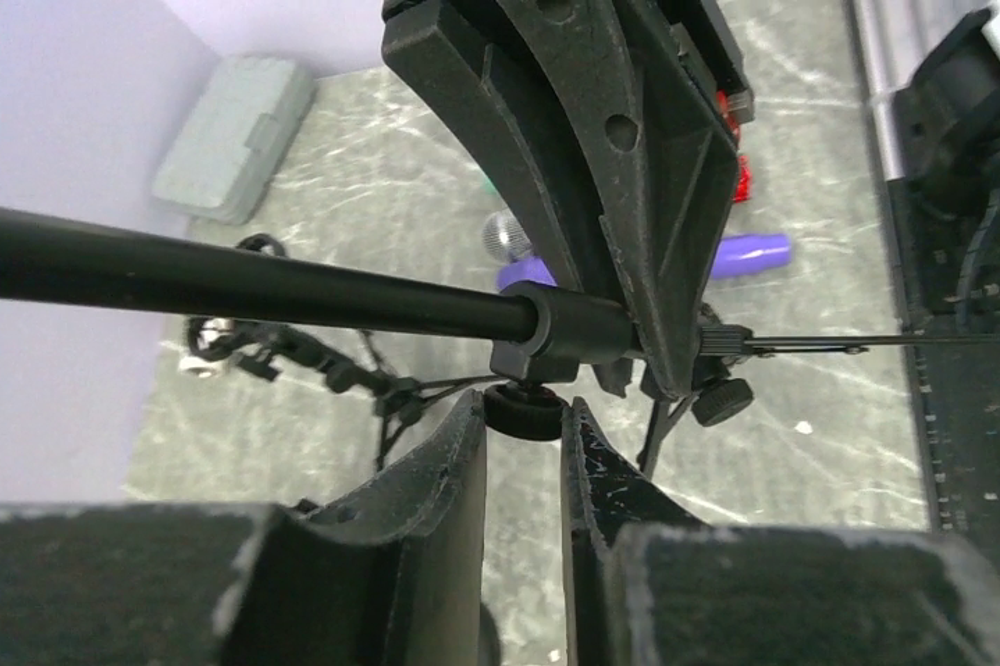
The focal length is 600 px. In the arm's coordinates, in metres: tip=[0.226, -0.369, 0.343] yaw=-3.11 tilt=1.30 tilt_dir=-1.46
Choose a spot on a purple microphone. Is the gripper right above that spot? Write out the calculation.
Purple microphone: at (751, 253)
Going straight down, the gripper lands at: (531, 407)
Gap right in the picture ≈ 0.080 m
Gap up in the picture ≈ 0.203 m
Picture right, in the arm's axes = (cos(yaw), sin(yaw)) = (cos(-3.11), sin(-3.11)) = (-1.000, -0.032)
Picture up, in the arm's axes = (-sin(yaw), cos(yaw)) = (0.032, -1.000)
Move = gap right × picture right + gap up × picture up = 0.080 × (-1.000, -0.032) + 0.203 × (0.032, -1.000) = (-0.074, -0.206) m
New position = tip + move = (0.226, -0.369) + (-0.074, -0.206) = (0.152, -0.575) m
Distance to move = √((-0.074)² + (-0.206)²) = 0.219 m
Lined up (within 0.02 m)? 0.219 ≥ 0.02, so no
